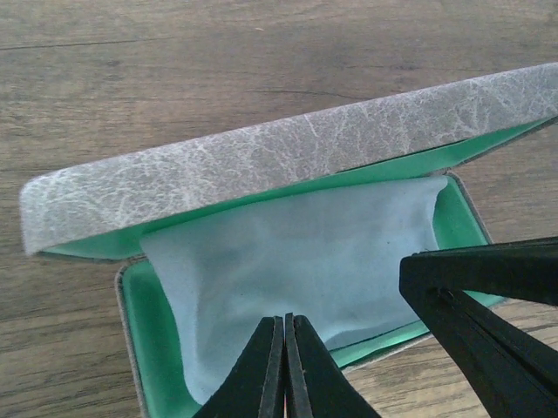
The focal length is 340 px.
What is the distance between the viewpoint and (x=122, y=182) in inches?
2.89

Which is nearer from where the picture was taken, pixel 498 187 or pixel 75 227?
pixel 75 227

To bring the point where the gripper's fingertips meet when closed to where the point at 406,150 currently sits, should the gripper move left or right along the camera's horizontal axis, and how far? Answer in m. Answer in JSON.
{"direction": "right", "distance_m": 0.032}

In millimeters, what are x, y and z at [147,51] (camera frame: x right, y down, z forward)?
(-74, -88, 185)

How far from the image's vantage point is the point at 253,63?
19.2 centimetres

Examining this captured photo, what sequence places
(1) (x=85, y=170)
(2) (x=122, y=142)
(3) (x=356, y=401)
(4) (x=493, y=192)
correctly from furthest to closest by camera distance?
(4) (x=493, y=192) → (2) (x=122, y=142) → (1) (x=85, y=170) → (3) (x=356, y=401)

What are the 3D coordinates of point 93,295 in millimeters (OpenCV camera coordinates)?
(-80, 35, 143)

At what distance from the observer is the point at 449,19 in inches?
8.90

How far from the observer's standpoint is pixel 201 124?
0.577 feet

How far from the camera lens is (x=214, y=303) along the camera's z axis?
0.129 meters

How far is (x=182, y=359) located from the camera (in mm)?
125

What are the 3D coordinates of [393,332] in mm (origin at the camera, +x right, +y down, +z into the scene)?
(47, 51, 144)

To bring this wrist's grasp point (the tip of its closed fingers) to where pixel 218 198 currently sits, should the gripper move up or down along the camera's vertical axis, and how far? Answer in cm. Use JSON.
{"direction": "up", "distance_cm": 3.8}

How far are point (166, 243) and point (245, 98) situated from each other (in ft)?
0.316

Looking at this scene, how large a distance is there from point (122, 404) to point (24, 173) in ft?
0.364

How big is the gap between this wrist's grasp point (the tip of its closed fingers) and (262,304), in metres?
0.044

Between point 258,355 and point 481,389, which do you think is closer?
point 258,355

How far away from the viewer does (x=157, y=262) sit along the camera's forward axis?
0.127 m

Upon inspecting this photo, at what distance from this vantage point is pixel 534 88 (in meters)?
0.099

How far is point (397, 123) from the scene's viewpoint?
0.290 ft

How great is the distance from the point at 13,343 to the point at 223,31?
0.603ft

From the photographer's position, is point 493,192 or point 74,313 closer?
point 74,313

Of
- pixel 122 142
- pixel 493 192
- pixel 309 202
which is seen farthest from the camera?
pixel 493 192

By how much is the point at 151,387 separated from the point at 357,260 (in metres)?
0.095

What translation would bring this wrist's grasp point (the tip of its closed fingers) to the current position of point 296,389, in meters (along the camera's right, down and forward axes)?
(0.002, -0.004, -0.037)

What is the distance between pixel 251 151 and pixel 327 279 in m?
0.085
